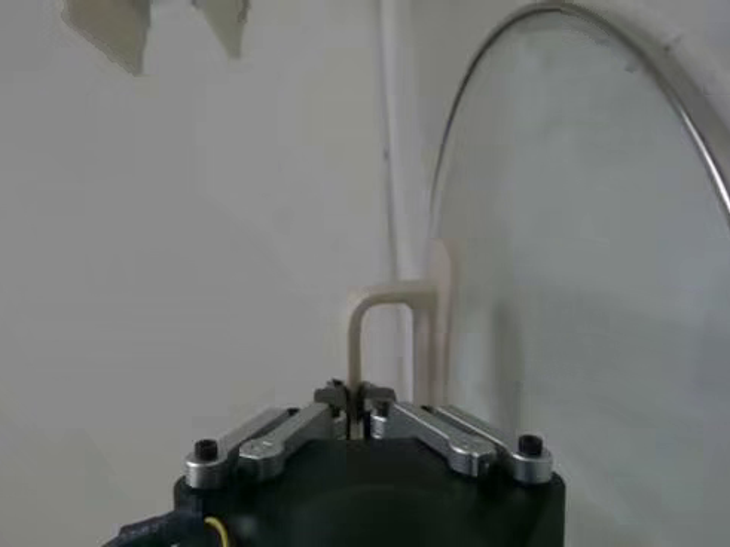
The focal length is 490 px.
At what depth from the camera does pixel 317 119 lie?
22.55 inches

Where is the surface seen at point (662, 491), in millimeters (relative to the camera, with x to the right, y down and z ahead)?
(84, 62, 144)

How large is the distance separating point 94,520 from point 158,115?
514mm

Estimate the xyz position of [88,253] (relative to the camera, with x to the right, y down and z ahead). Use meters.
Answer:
(-0.331, -0.024, 0.559)

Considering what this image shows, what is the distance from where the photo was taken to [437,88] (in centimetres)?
34.1

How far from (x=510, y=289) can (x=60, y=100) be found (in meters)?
0.556

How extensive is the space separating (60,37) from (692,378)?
2.167 ft

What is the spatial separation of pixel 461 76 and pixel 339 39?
0.335m

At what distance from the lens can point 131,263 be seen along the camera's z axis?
56.6 centimetres

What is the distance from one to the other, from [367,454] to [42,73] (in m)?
0.599

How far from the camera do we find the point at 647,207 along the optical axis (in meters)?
0.141

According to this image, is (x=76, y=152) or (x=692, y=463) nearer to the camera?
(x=692, y=463)

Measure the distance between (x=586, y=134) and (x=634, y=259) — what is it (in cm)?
4.6

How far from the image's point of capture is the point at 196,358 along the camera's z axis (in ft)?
1.920

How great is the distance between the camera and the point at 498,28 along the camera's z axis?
230mm

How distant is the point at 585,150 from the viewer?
6.62 inches

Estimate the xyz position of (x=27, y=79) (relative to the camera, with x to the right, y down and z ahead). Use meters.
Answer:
(-0.389, -0.224, 0.532)

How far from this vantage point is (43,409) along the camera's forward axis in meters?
0.570

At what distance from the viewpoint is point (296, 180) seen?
577 mm

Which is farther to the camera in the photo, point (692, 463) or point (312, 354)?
point (312, 354)
